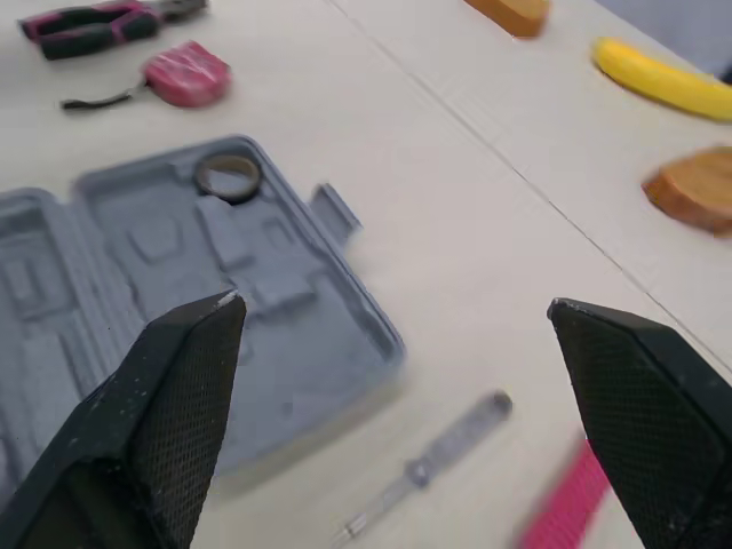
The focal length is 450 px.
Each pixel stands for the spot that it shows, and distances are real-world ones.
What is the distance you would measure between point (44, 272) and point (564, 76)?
0.496 metres

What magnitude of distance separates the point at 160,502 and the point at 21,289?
0.758 feet

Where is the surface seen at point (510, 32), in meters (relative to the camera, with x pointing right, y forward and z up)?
(0.163, 0.499, 0.276)

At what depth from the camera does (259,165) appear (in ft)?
1.002

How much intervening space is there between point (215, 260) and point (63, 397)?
10.3 centimetres

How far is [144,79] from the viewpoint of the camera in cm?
34.8

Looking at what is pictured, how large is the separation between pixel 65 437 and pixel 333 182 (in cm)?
28.0

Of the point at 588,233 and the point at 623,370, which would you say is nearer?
the point at 623,370

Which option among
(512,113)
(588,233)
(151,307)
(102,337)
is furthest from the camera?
(512,113)

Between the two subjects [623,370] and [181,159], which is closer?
[623,370]

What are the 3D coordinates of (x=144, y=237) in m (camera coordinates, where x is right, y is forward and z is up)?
(-0.133, 0.267, 0.024)

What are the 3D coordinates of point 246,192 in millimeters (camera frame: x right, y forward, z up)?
(-78, 291, 55)

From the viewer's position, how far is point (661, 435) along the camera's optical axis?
0.066m

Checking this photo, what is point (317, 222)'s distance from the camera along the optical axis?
27.6 cm

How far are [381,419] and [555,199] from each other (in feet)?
0.762

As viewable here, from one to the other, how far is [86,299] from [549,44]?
1.730 feet

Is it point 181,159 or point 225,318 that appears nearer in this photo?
point 225,318

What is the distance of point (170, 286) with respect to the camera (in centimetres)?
25.2

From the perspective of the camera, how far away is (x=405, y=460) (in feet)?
0.734

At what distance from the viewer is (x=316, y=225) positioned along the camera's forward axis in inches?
10.84

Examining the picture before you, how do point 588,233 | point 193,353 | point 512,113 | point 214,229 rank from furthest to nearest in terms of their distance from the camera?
point 512,113
point 588,233
point 214,229
point 193,353

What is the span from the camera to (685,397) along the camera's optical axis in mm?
61

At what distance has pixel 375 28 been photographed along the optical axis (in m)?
0.457
